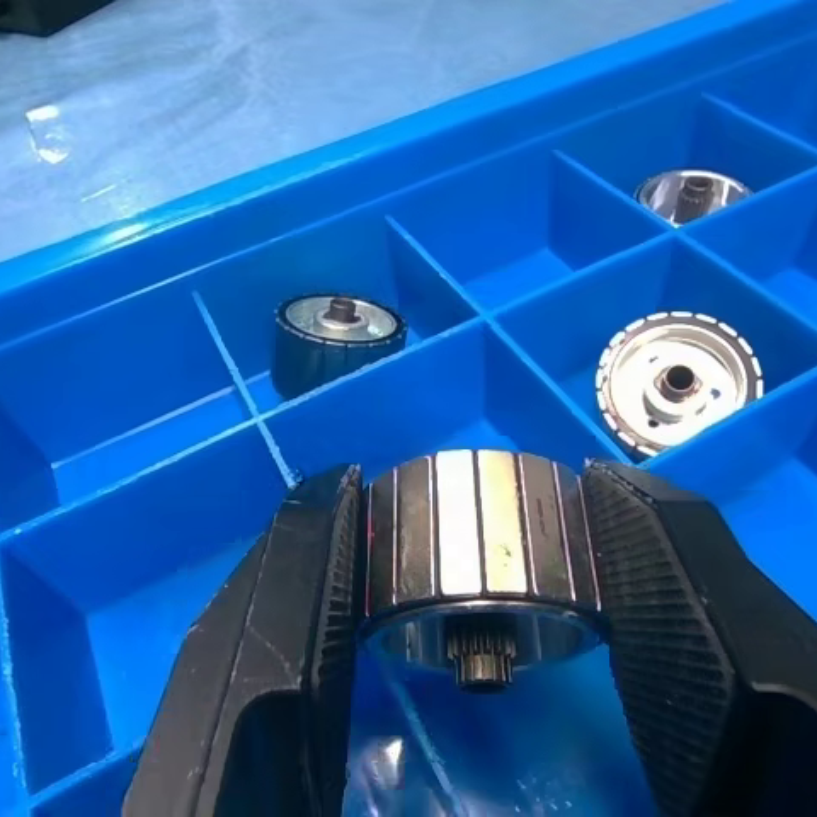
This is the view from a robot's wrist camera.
- Find the true width of the ribbed metal roller at (x=482, y=591). Give it in centimeters.
- 2.9 centimeters
- What distance is the ribbed metal roller at (x=482, y=591) from the camera at (centimeters)?
- 7.9 centimeters
